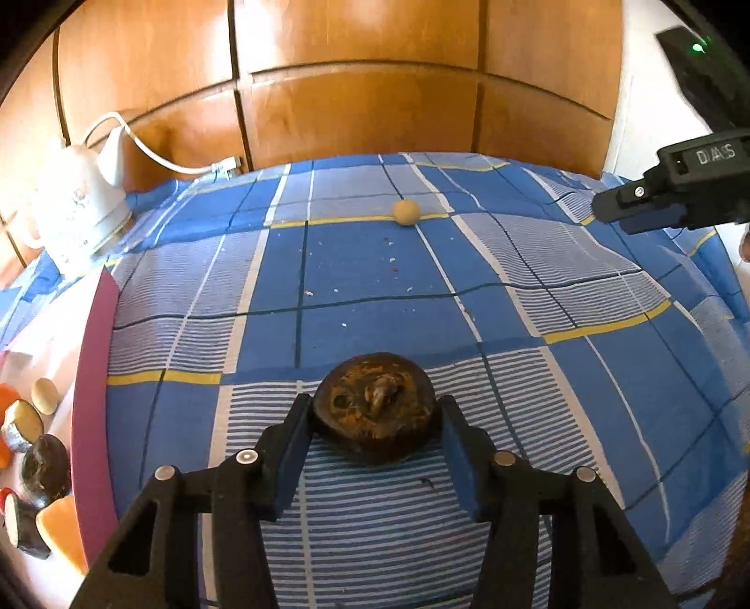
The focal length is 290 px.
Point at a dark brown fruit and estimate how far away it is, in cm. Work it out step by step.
Position in the image: (373, 404)
Opposite edges: (316, 419), (435, 398)
Span in pixels = √((435 - 316)² + (419 - 398)²) = 121 px
Physical span ≈ 4.5 cm
Distance = focal length × physical span / span in pixels = 290 × 4.5 / 121 = 10.8 cm
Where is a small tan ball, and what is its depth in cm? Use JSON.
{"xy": [407, 212], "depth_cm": 22.8}
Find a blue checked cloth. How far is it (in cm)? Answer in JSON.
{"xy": [592, 345], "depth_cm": 14.3}
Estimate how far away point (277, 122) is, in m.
0.345
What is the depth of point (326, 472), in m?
0.102
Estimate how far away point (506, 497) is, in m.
0.056
